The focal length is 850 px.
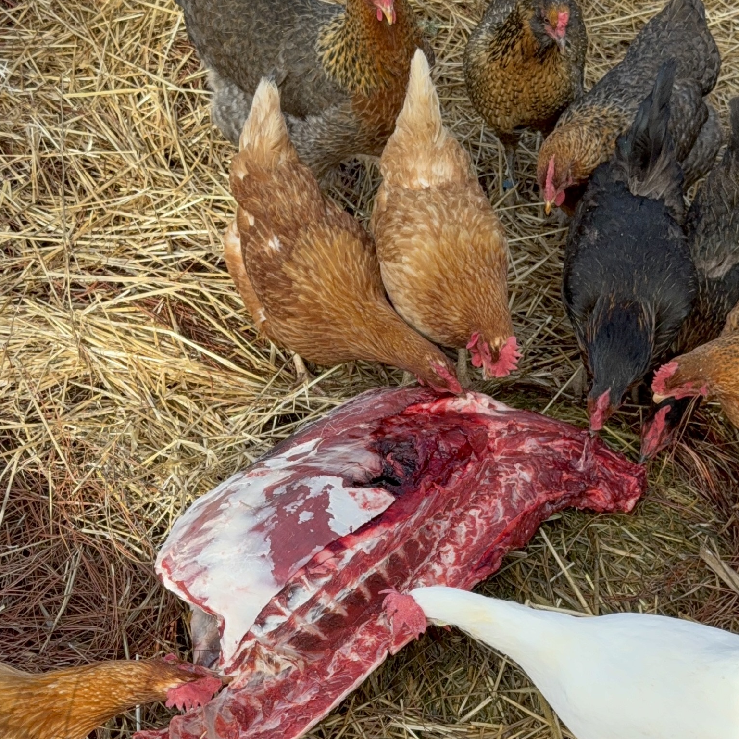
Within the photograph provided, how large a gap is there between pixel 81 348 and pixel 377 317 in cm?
126

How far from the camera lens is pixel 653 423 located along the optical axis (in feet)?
9.95

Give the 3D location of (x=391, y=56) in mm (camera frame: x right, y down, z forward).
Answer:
(92, -1305, 3606)

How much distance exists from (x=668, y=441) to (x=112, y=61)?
3.21 meters

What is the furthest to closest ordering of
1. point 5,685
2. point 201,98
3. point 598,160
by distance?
point 201,98
point 598,160
point 5,685

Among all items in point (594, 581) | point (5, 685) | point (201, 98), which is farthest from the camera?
point (201, 98)

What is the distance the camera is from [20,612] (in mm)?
2957

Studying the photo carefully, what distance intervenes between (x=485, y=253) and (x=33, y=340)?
1883 mm

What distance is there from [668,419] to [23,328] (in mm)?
2603

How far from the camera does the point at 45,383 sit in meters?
3.43

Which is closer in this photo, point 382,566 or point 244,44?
point 382,566

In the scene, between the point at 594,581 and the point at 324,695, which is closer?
the point at 324,695

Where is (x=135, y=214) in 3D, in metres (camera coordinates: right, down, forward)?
(-1.07, -0.71, 3.91)

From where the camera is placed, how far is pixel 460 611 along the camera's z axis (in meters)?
2.30

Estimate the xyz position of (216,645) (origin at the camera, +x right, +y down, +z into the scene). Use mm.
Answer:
(-495, 890, 2713)

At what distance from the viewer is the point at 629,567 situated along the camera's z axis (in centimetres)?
301

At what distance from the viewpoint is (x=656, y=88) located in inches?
131

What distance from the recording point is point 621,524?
3.10 m

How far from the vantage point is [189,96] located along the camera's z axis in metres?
4.29

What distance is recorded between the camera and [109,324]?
3.58 metres

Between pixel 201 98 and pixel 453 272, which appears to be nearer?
pixel 453 272

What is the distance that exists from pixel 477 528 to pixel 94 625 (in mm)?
1368

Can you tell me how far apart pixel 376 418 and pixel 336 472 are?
30 centimetres
